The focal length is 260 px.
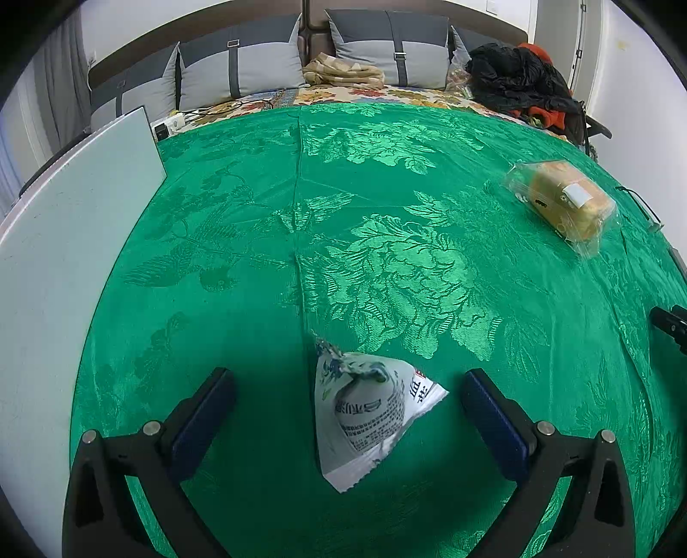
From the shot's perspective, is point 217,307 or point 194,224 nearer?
point 217,307

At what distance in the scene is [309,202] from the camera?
0.188 m

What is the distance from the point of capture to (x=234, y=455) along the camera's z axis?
9.0cm

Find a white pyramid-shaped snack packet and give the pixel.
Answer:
[365, 407]

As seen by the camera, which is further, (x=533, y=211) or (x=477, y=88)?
(x=477, y=88)

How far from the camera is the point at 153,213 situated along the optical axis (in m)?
0.194

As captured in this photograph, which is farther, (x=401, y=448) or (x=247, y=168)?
(x=247, y=168)

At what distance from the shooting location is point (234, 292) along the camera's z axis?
14.0 centimetres

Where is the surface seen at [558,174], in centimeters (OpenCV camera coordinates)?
(16.9, -9.5, 14.4)

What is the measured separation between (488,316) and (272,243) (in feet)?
0.446

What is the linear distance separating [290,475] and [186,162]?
34.4cm

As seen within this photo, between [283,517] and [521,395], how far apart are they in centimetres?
12.0

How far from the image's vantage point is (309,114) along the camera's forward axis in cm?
33.0

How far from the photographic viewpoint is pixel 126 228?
17.3cm

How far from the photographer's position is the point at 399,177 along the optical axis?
212 millimetres

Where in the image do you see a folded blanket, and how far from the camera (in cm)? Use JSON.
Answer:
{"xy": [343, 73], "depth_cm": 76.9}

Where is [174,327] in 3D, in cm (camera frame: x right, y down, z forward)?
(-9.7, 1.9, 12.5)

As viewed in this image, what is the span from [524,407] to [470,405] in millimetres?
34

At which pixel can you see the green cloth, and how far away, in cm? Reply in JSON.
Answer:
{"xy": [385, 257], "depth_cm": 15.5}

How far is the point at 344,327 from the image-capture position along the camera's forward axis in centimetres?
12.7

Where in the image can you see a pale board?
(65, 257)
